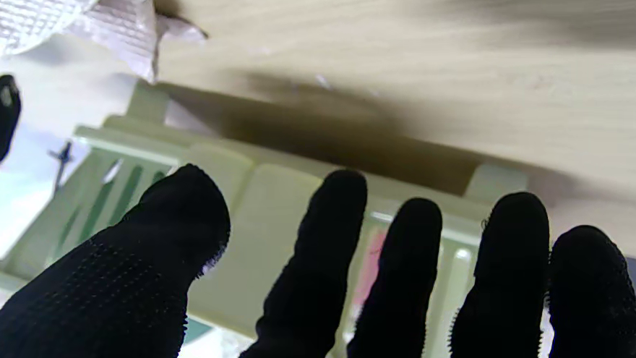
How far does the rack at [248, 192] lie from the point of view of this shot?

From the viewpoint of this photo, the rack at [248, 192] is 0.248 metres away.

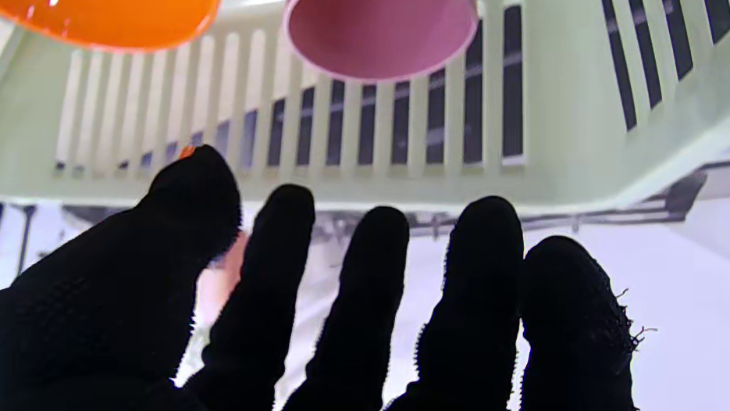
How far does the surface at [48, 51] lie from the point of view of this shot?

From the viewpoint of this photo, the surface at [48, 51] is 0.313 metres away.

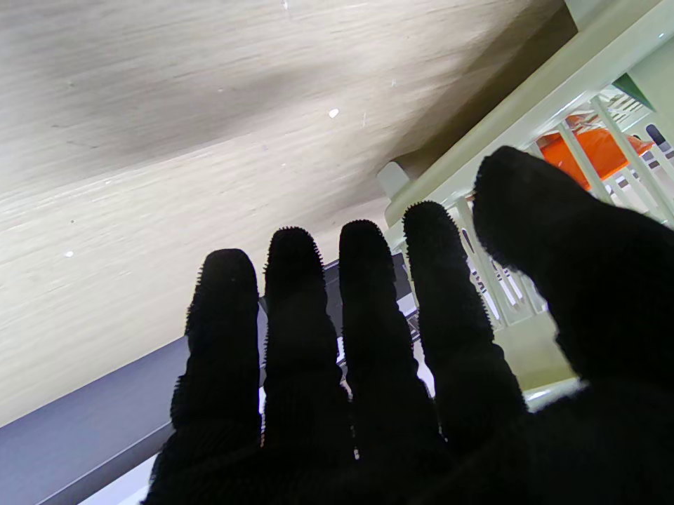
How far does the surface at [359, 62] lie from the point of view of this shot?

From the viewpoint of this photo, the surface at [359, 62] is 0.180 metres away.

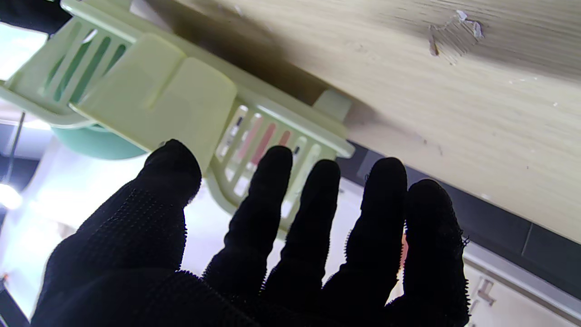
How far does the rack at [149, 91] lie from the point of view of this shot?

From the viewpoint of this photo, the rack at [149, 91] is 0.232 metres away.

